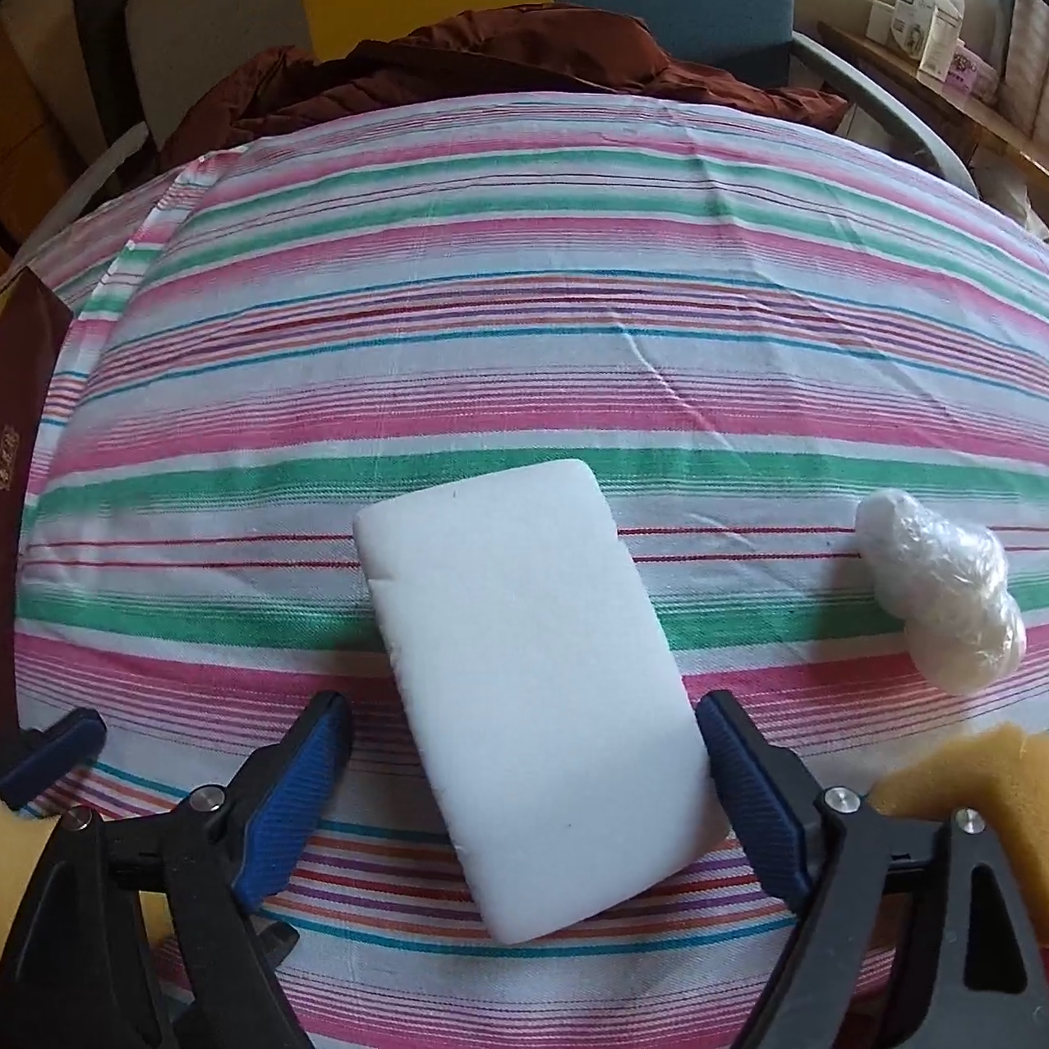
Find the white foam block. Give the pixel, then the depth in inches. 531,680, 3.7 inches
